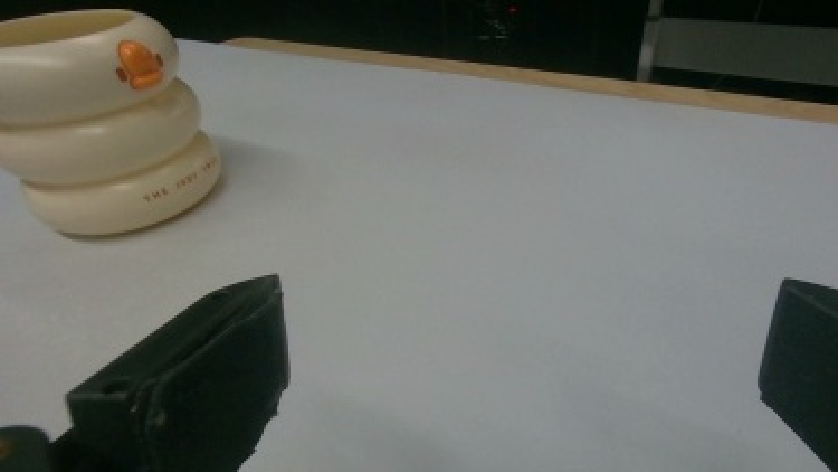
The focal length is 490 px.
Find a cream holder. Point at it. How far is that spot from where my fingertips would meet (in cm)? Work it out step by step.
Where the fingertips would meet: at (511, 296), depth ~ 11.2 cm
Cream holder: at (90, 150), depth ~ 23.7 cm
Forward = object depth - fingertip depth = 23.7 - 11.2 = 12.5 cm
Right of the fingertips ~ -19.7 cm
Down from the fingertips ~ -6.4 cm
Distance = sqrt(forward**2 + right**2 + down**2) = sqrt(12.5**2 + (-19.7)**2 + (-6.4)**2) = 24.2 cm
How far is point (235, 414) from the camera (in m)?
0.070
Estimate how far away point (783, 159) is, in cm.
30.7
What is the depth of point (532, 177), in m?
0.303
